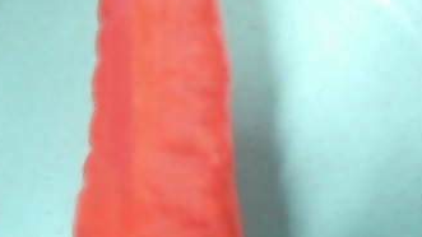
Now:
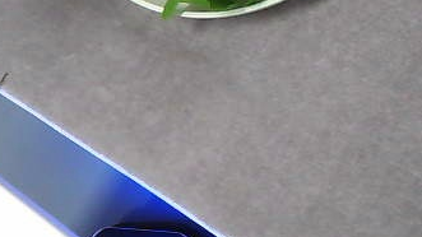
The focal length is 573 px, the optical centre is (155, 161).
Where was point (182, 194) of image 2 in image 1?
out of view
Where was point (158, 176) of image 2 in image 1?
out of view
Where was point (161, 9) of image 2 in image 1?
out of view
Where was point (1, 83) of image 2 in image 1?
out of view
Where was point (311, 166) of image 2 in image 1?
out of view
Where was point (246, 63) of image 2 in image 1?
out of view
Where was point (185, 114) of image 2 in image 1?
out of view
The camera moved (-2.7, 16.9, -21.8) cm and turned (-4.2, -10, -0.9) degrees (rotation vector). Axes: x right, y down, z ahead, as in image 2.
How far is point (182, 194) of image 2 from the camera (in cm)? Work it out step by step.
In image 1: out of view, so can't triangulate
Estimated depth ≈ 33.9 cm
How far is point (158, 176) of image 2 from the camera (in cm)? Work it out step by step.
In image 1: out of view, so can't triangulate
Estimated depth ≈ 34.6 cm
